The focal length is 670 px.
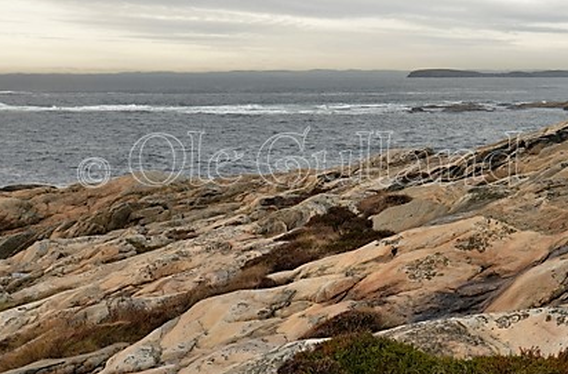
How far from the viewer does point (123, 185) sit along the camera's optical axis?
50798 millimetres

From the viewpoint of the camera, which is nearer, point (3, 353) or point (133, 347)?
point (133, 347)

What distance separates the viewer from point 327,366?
1075 centimetres

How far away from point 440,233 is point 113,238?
72.2 feet

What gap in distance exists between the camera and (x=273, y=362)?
11866 millimetres

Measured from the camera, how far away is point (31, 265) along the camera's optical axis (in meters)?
35.6

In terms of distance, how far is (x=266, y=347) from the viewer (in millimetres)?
14679

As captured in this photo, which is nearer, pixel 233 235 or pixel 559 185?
pixel 559 185

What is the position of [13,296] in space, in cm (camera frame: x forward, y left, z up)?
(2979, 1191, -480)

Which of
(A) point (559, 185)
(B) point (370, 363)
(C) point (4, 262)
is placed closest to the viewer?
(B) point (370, 363)

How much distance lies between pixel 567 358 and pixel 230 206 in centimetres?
3363

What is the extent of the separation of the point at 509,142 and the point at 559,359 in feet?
85.6

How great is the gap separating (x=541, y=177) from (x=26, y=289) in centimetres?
2244

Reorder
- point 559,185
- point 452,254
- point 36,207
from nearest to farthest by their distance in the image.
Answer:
point 452,254 < point 559,185 < point 36,207

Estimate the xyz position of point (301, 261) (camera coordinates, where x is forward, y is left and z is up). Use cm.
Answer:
(2385, -63, -266)

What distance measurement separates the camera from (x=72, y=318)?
76.0ft

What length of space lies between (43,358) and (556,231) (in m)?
15.1

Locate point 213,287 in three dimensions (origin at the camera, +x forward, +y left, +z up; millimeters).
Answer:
(22750, 2393, -3419)

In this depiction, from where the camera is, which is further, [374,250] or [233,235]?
[233,235]

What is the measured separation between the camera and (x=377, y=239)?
952 inches

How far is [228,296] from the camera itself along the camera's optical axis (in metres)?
19.1

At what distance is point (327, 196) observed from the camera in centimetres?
3422

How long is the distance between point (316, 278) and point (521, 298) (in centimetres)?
682
